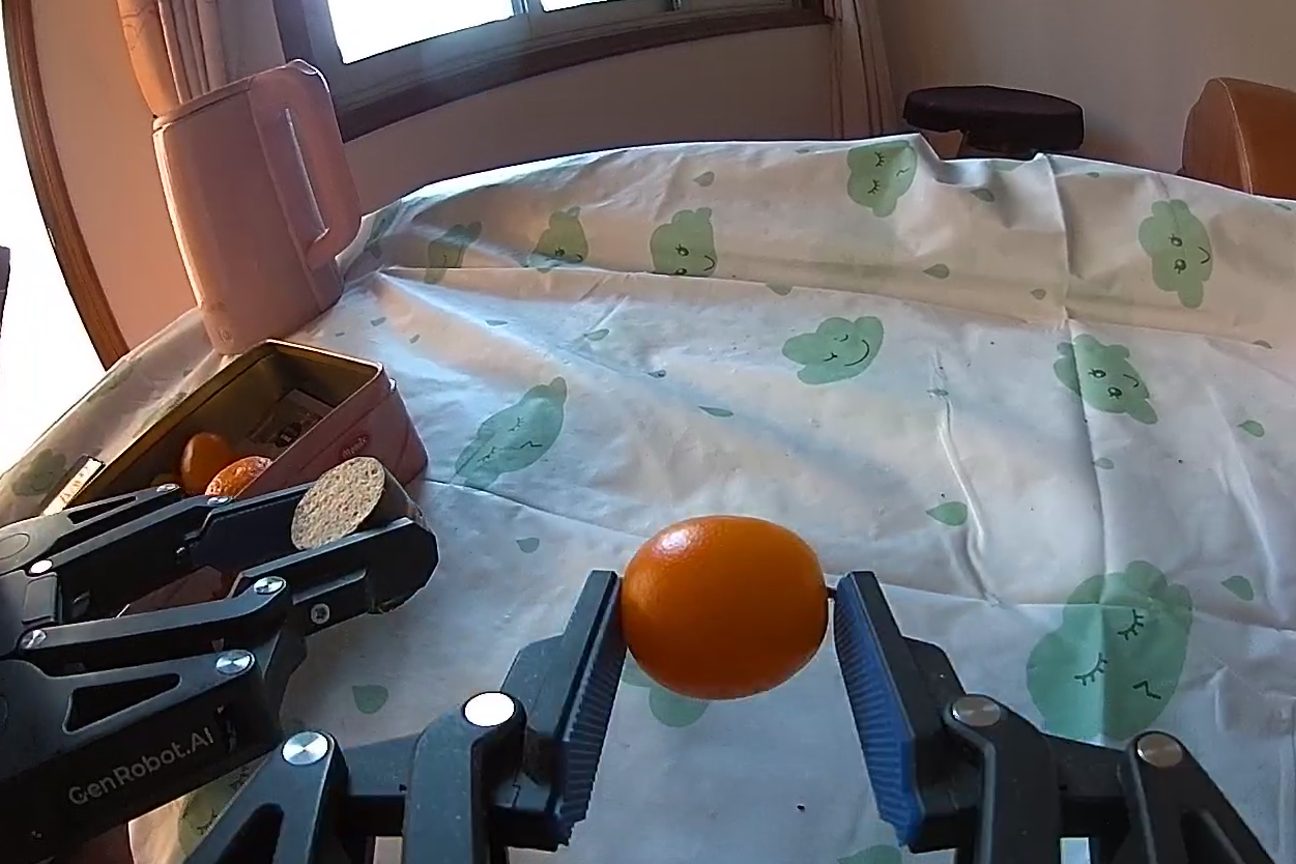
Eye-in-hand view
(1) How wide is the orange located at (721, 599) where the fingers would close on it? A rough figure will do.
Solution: Probably around 4cm.
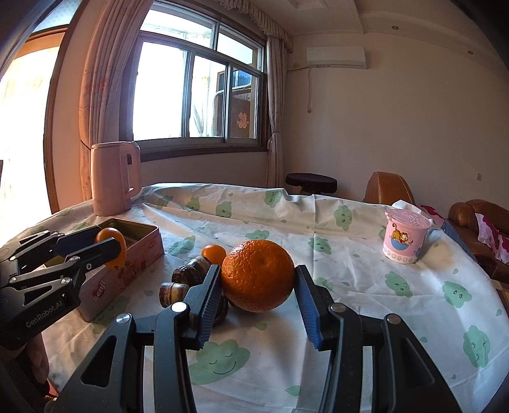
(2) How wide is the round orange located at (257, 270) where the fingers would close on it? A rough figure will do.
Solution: Probably around 4cm.
